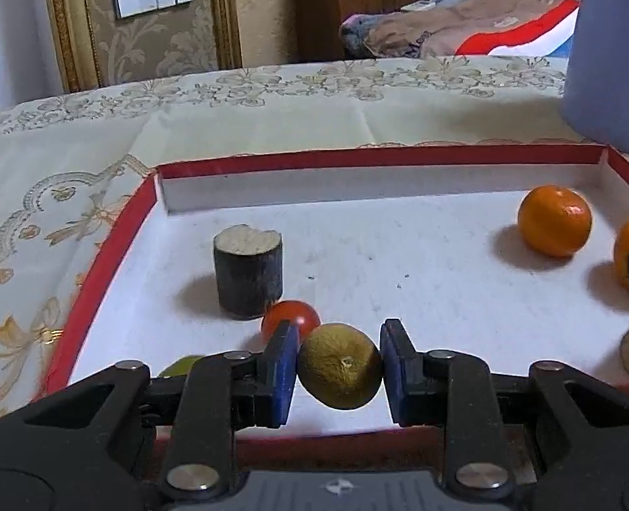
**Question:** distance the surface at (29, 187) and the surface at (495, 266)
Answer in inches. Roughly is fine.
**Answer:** approx. 14 in

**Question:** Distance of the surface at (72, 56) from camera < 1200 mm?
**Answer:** yes

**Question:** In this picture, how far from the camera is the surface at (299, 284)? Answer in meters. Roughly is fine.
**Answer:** approx. 0.26 m

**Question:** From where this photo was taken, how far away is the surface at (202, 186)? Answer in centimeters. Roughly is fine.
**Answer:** approx. 31 cm

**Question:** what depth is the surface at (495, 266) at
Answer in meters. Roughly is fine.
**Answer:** approx. 0.26 m

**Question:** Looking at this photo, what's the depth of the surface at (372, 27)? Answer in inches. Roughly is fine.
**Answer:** approx. 41 in

